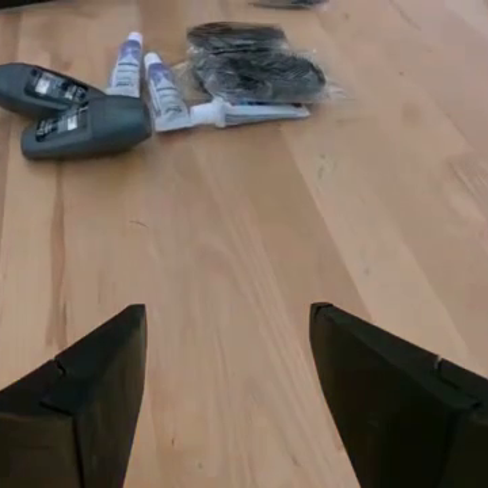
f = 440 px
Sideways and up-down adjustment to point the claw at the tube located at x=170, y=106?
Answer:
Left by 25 millimeters / up by 36 millimeters
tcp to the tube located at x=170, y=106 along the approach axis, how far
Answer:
306 millimeters
